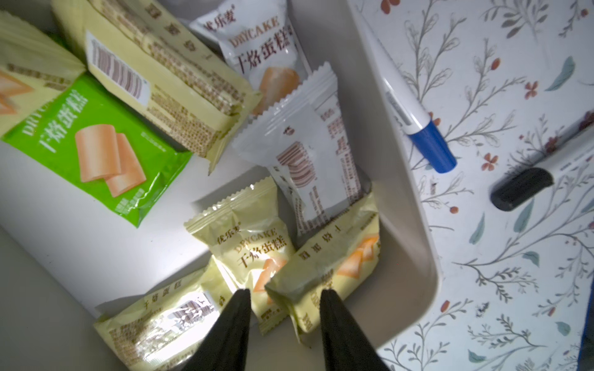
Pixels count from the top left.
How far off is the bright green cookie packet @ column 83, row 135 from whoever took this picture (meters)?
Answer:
0.095 m.
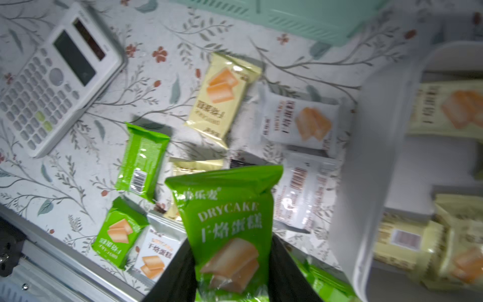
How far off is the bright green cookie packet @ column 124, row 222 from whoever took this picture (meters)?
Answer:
0.201 m.
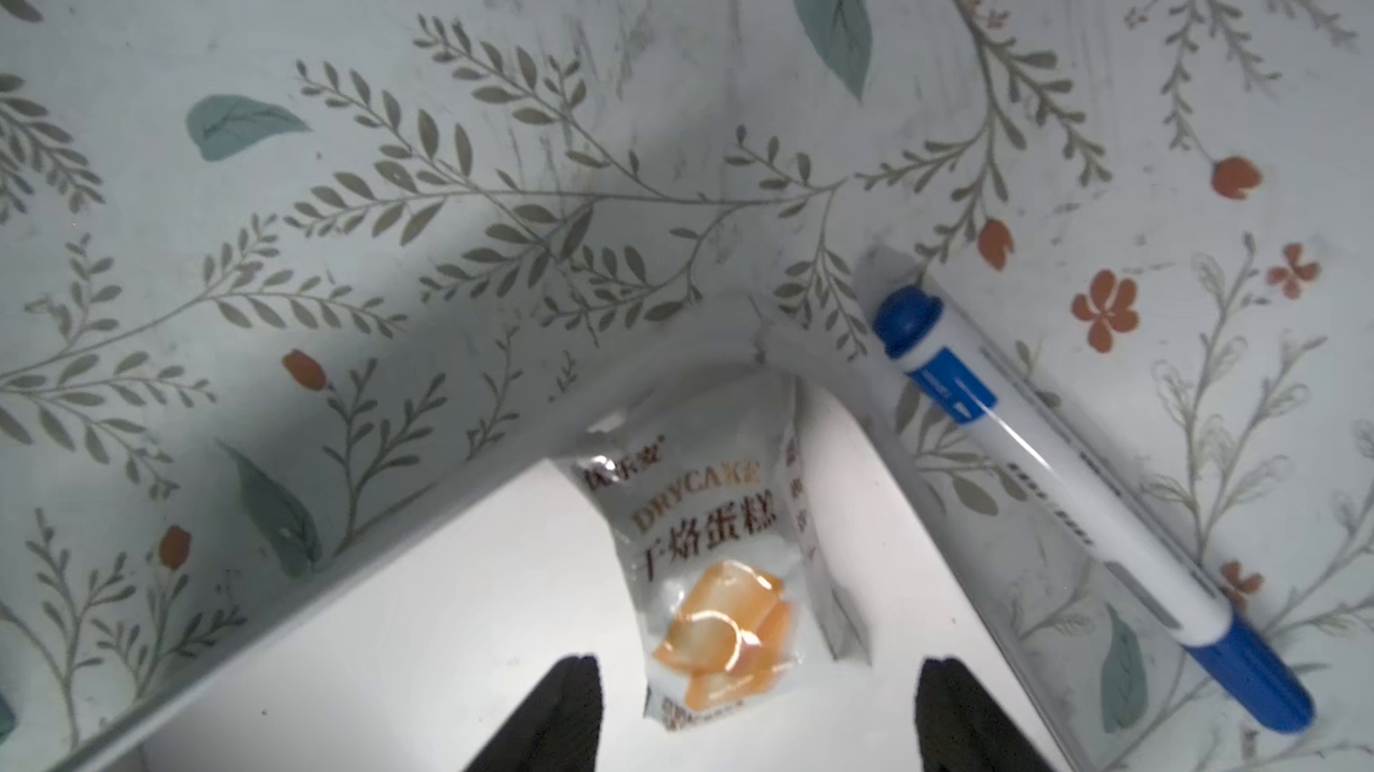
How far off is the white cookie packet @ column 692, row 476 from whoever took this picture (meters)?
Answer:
0.107 m.
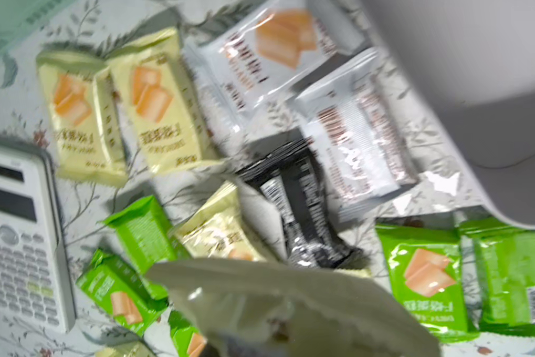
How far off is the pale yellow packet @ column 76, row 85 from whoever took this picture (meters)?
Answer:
0.222 m.
